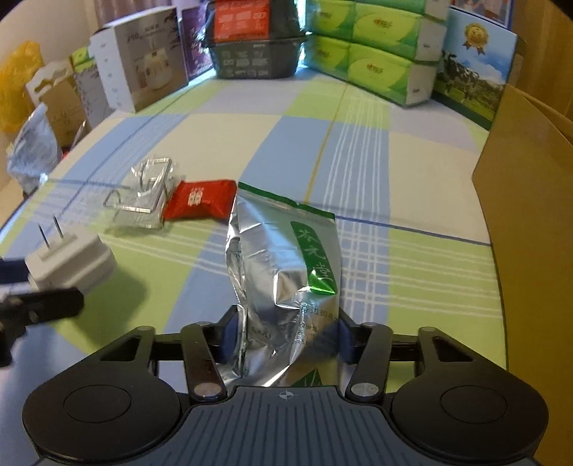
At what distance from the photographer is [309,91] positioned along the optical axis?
1.314 feet

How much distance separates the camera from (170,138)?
1.053 feet

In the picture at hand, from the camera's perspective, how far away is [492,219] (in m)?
0.20

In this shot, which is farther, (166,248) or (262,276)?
(166,248)

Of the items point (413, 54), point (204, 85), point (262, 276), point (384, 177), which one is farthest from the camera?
point (204, 85)

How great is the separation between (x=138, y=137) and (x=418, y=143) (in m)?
0.39

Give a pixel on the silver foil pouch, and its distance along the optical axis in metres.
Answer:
(283,262), 0.128 metres

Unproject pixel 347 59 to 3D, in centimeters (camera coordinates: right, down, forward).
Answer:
(11.5, -34.3, 39.2)

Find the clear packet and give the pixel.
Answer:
(143, 201)

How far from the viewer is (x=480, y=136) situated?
0.33 metres

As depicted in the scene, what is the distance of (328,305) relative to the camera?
11.8 cm

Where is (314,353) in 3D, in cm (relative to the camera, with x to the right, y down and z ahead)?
(1.3, 4.5, 10.9)

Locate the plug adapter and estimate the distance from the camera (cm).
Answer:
[72,262], 12.4 cm

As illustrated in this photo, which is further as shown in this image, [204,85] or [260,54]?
[204,85]

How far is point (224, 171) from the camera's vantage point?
0.27m

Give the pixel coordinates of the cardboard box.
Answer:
(530,222)

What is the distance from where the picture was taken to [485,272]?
185 mm

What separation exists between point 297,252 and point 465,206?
212 mm

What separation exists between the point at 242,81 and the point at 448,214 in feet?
1.42

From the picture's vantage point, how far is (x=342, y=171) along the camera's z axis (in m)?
0.26

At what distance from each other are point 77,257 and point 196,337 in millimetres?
107

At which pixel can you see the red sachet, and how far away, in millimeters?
[199, 204], 220 millimeters
